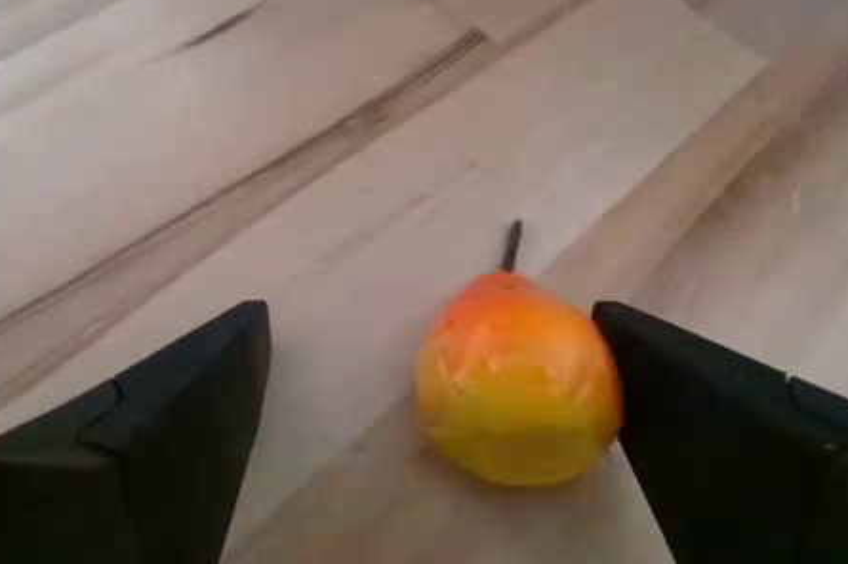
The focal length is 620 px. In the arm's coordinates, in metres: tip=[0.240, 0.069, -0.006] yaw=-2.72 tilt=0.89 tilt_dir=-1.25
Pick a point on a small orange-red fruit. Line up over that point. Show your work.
Small orange-red fruit: at (519, 378)
Where the gripper would land: (435, 335)
Gap right in the image ~ 0.007 m
Gap up in the image ~ -0.013 m
Image right, in the arm's axes = (cos(yaw), sin(yaw)) = (cos(-2.72), sin(-2.72)) = (-0.912, -0.409)
Image up, in the arm's axes = (-sin(yaw), cos(yaw)) = (0.409, -0.912)
Move = gap right * image right + gap up * image up = 0.007 * (-0.912, -0.409) + (-0.013) * (0.409, -0.912) = (-0.012, 0.009) m
Target = tip + move = (0.240, 0.069) + (-0.012, 0.009) = (0.228, 0.078) m
Distance to move = sqrt((-0.012)**2 + 0.009**2) = 0.015 m
Lined up to begin with (within 0.02 m)? 0.015 < 0.02, so yes
